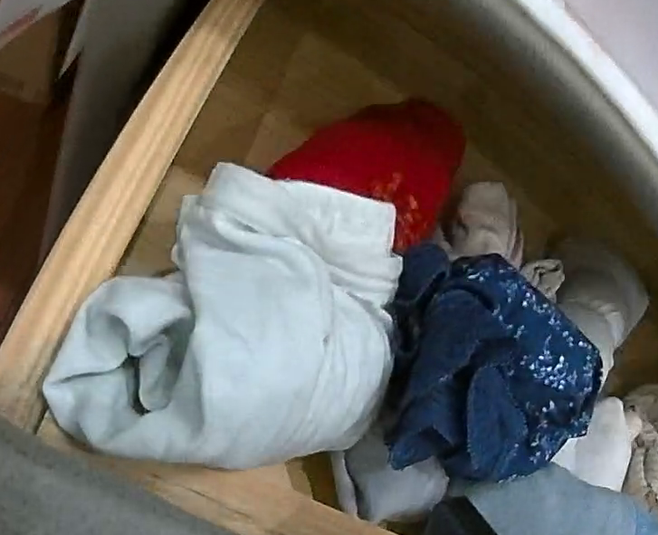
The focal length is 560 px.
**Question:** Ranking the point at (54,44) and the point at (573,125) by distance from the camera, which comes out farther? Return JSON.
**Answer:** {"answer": "point at (54,44)"}

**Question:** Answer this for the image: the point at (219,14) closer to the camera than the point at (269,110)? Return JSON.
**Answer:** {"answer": true}

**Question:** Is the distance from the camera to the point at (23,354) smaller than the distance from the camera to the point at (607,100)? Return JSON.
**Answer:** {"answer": true}

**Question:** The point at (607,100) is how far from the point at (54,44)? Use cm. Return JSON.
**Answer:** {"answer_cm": 46.4}

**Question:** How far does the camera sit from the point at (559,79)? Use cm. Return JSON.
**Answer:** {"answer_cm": 14.1}

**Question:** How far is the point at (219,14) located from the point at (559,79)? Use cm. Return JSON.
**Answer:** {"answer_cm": 10.2}

